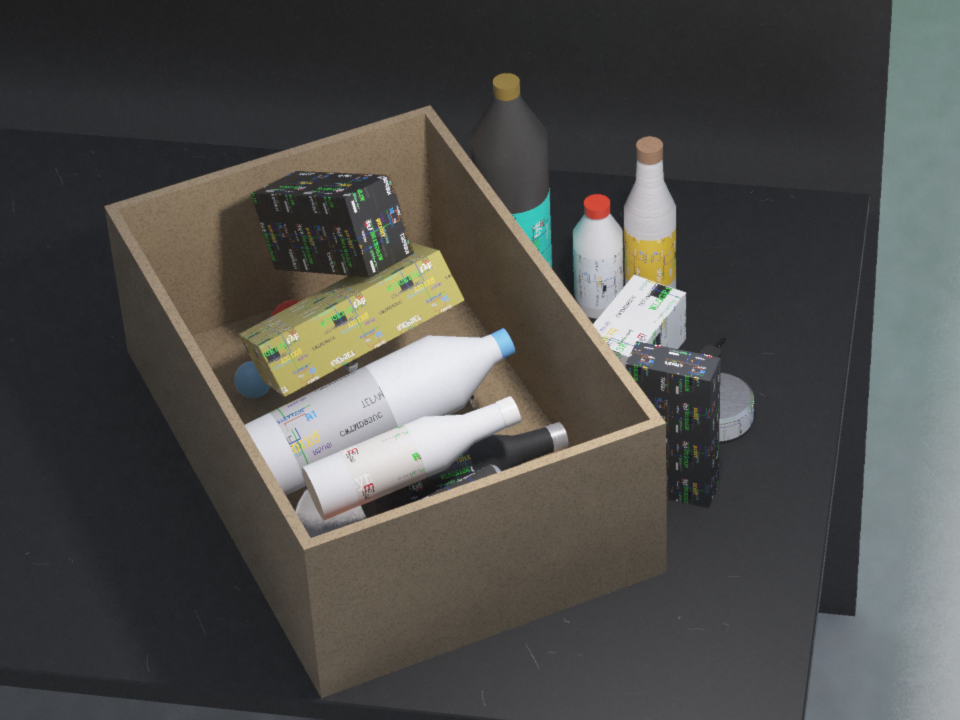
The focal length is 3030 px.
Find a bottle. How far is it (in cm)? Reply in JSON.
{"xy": [597, 257], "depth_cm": 348.9}
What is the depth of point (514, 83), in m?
3.382
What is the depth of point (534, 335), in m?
3.375
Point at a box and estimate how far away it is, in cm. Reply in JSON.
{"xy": [333, 223], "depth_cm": 329.4}
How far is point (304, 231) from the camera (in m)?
3.342
